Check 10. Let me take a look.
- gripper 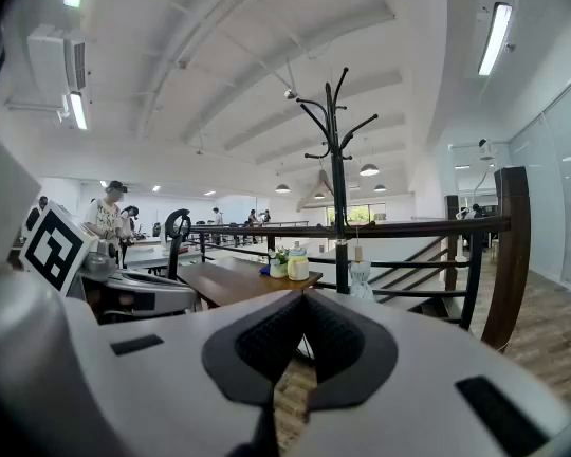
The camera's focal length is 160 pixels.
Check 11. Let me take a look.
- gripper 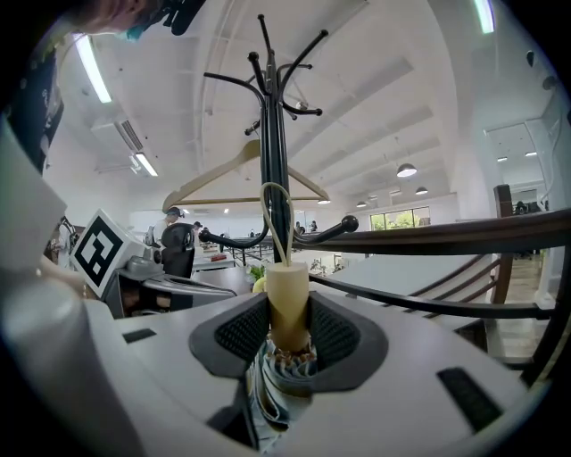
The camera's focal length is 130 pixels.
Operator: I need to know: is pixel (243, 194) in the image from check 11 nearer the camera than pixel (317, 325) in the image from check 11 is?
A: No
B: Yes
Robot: A
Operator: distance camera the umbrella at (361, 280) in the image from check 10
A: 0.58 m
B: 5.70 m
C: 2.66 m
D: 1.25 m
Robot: A
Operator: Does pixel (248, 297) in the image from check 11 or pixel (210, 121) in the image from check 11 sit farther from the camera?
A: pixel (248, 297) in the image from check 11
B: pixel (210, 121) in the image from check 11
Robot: B
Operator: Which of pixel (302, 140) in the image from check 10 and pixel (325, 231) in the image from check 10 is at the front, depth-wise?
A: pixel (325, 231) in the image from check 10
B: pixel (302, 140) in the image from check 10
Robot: A
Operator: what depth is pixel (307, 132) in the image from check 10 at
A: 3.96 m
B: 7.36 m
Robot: A
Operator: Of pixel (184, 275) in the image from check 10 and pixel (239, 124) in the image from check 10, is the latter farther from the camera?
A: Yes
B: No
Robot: A
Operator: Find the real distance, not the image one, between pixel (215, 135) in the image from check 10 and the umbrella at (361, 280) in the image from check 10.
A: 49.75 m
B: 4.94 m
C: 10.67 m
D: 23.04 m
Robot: B
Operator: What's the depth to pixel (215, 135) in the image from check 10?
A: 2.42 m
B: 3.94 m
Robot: B
